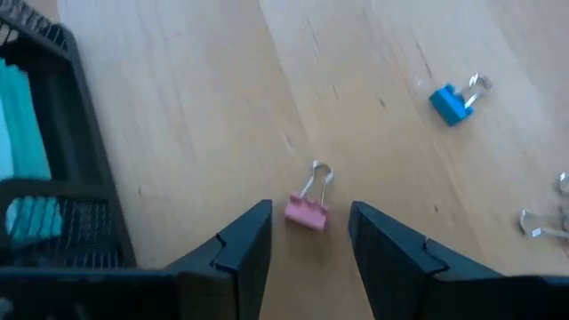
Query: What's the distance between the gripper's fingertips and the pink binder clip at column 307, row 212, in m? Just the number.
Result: 0.004
